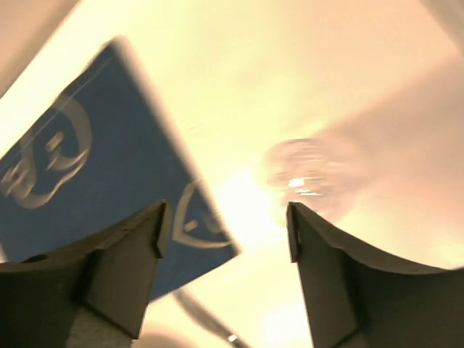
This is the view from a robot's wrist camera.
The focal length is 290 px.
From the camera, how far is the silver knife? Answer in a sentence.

Seen from the camera, the silver knife lies at a depth of 40.8 cm.

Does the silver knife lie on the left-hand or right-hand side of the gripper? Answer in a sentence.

Horizontally, the silver knife is offset from the gripper to the left.

